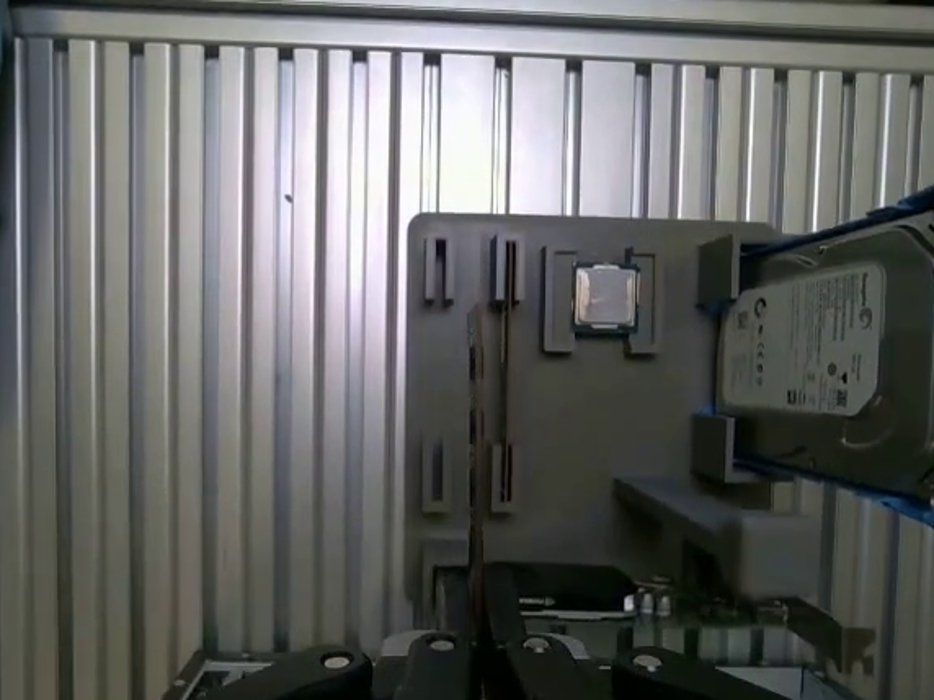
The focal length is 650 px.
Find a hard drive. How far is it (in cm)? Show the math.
Position in the image: (831, 341)
Edges: (832, 240), (832, 478)
Size in pixels = 478 - 240 = 238 px
Real size: about 9.8 cm
Depth = focal length * real size / size in pixels = 650 * 9.8 / 238 = 26.8 cm
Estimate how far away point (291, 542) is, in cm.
35.6
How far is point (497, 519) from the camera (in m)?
0.35
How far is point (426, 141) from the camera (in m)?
0.35
